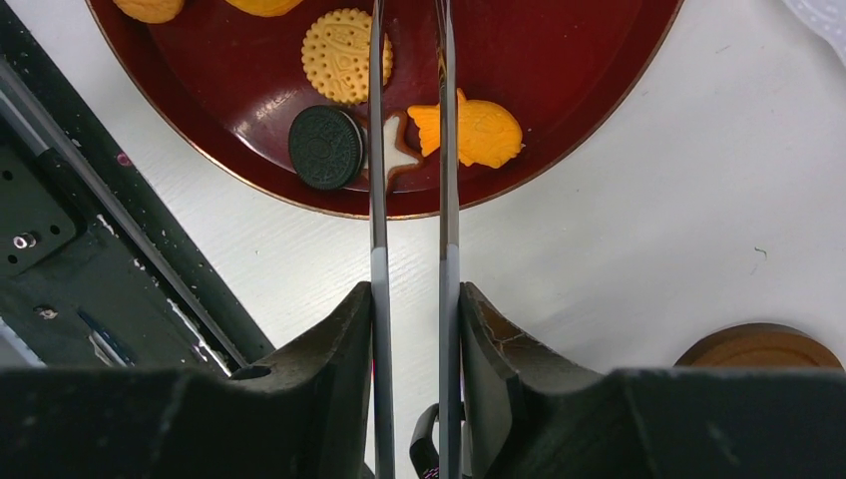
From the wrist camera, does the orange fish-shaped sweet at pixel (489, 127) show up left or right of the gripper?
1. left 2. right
2. right

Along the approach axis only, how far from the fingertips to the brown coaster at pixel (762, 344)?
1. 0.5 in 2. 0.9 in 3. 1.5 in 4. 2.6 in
3. 1.5 in

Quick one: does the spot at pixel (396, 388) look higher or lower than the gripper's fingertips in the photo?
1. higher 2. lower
2. lower

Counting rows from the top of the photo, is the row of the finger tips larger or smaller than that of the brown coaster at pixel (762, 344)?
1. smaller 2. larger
1. smaller

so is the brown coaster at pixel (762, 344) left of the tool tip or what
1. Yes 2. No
2. No

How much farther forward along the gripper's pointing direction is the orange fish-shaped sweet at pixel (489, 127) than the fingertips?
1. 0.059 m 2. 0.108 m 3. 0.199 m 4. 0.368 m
2. 0.108 m

